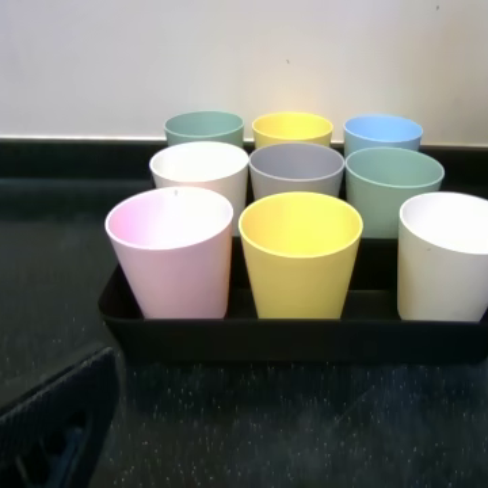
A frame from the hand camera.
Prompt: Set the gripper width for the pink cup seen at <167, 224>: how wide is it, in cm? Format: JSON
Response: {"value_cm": 6.4}

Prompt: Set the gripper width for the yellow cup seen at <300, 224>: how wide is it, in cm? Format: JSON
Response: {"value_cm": 6.5}

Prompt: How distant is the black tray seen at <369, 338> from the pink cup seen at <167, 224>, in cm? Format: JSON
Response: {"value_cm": 14.9}

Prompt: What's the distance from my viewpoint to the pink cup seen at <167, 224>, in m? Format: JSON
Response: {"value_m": 0.287}

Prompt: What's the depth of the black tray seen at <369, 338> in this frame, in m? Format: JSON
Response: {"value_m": 0.272}

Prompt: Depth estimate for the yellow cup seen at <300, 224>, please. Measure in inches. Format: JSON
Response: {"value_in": 11.9}

